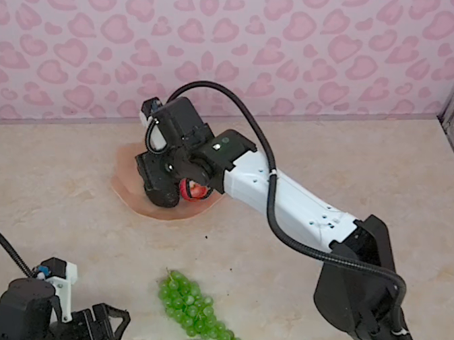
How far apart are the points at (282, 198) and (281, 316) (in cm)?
36.8
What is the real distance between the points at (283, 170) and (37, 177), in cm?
55.3
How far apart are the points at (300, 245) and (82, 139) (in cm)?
78.5
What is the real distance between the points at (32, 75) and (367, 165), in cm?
79.6
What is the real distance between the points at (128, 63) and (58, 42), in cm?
15.9
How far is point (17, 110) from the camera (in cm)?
125.0
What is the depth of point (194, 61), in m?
1.14
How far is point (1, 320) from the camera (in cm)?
58.2
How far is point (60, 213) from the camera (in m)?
1.07
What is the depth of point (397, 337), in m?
0.63
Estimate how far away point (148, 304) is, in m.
0.94
